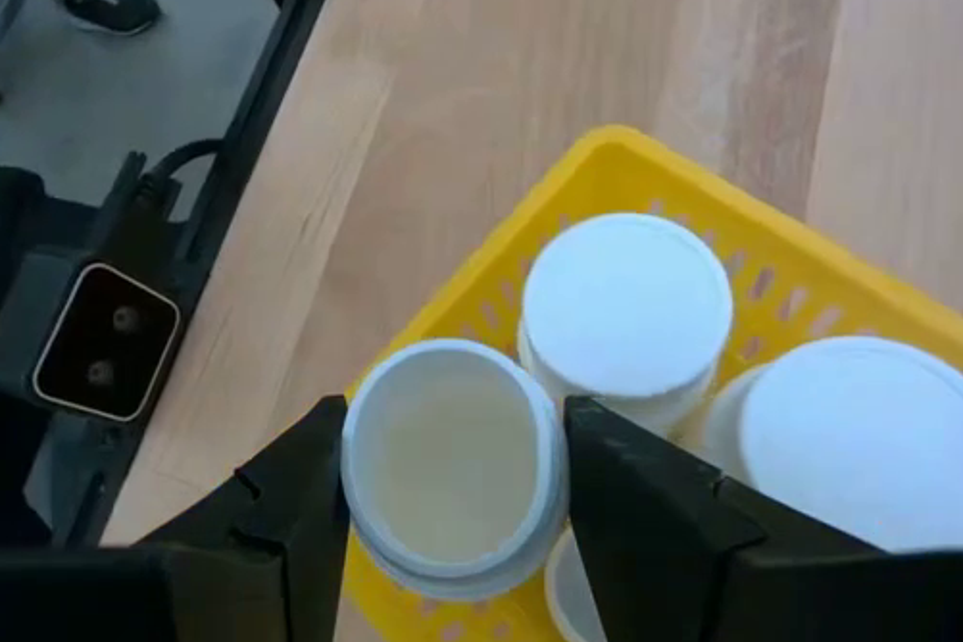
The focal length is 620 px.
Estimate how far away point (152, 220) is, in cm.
20.6
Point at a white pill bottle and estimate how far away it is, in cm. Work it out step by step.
Pixel: (452, 460)
Endpoints: (437, 341), (474, 600)
Apparent span = sqrt((474 - 437)^2 + (600 - 341)^2) = 262 px
Real span: about 3.7 cm
Distance = focal length * real span / apparent span = 620 * 3.7 / 262 = 8.8 cm
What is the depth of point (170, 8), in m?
1.44
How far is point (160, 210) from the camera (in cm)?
21.0
